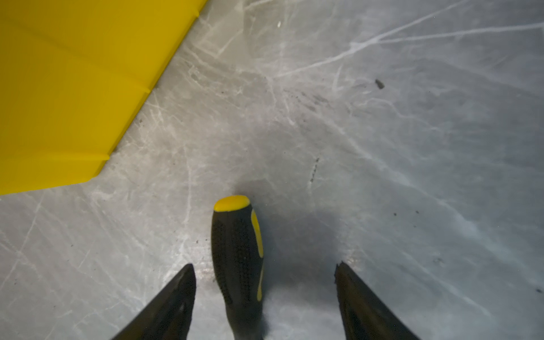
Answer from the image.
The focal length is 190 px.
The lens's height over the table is 11cm.
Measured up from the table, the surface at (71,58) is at 5cm.
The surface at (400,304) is 0cm above the table.
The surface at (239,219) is 2cm above the table.
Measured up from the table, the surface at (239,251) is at 2cm.
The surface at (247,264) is 2cm above the table.
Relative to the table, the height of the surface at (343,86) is 0cm.
